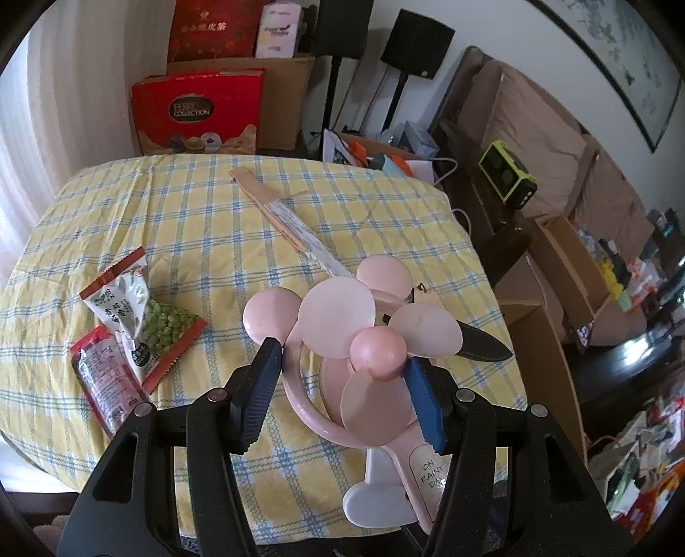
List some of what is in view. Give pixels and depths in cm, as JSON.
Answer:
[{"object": "yellow checked tablecloth", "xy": [171, 206], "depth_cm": 23.7}, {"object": "pink handheld fan", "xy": [364, 351], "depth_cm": 10.4}, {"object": "folded paper fan", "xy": [291, 223], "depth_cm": 24.4}]

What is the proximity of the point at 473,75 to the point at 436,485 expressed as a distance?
112.9cm

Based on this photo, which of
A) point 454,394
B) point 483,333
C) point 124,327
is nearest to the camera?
point 454,394

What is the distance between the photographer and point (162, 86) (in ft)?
1.204

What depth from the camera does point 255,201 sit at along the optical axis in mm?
258

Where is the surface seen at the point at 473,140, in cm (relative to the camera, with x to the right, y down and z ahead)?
(45.9, -46.7, 74.1)

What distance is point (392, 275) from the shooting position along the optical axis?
15.4cm

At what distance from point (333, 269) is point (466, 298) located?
145 millimetres

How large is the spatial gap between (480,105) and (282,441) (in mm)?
1030

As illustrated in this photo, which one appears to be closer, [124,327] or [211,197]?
[124,327]

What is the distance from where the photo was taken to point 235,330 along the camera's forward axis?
0.180m

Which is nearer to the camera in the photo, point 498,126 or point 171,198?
point 171,198

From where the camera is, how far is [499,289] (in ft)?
1.811

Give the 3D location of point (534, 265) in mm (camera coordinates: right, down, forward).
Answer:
(592, -32, 648)

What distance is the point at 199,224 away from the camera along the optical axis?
0.231 metres

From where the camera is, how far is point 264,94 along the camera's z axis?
0.517 m

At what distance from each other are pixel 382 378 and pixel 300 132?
2.736 ft

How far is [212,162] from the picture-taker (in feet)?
0.963
